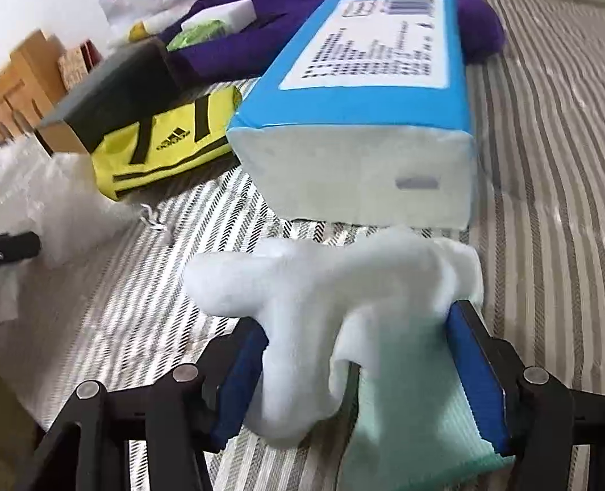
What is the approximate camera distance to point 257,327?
0.332ft

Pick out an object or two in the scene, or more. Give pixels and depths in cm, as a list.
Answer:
- white sock (330, 284): 9.9 cm

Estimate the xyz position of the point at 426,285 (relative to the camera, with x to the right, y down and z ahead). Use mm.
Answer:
(39, 13, 106)

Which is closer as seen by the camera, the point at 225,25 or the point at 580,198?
the point at 580,198

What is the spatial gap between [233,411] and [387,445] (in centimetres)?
5.0

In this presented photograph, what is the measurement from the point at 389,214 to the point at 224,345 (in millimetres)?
84

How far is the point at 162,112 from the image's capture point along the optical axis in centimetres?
27.7

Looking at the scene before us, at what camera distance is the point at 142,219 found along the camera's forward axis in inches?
7.97

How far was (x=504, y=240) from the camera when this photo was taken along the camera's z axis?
0.421ft

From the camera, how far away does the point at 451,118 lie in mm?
96

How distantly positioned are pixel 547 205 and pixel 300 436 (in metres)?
0.141

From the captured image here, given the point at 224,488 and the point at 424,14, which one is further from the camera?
the point at 424,14

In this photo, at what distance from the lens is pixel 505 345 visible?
8.0 centimetres

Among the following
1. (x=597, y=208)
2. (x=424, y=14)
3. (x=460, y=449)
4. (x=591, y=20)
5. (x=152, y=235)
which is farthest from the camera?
(x=591, y=20)

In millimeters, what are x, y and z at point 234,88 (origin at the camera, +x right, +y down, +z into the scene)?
(-48, -102, 214)

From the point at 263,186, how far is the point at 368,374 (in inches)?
3.43

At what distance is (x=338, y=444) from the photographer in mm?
108

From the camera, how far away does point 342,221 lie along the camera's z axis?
6.01 inches
